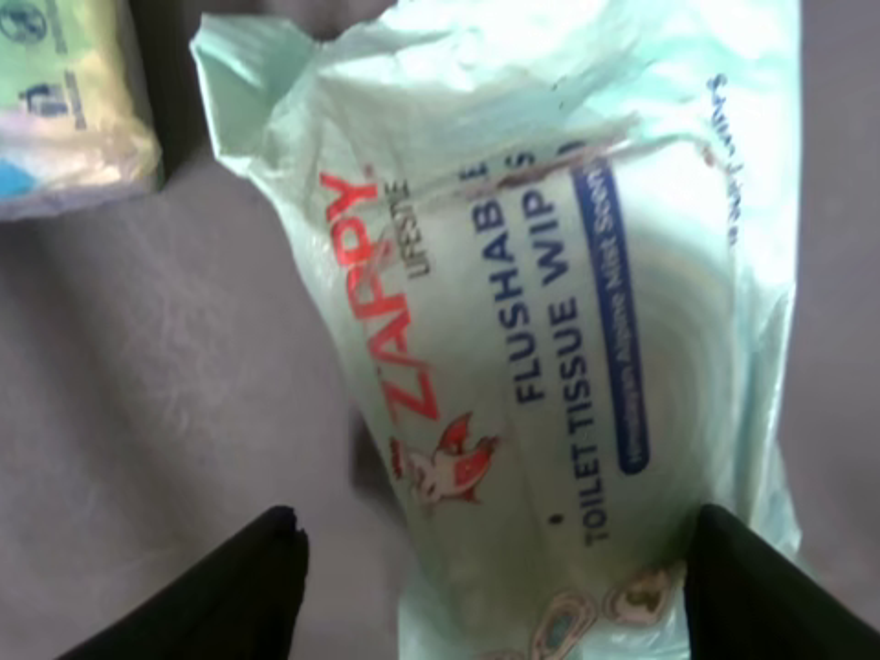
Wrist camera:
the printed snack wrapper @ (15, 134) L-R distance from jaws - left 2.0 inches
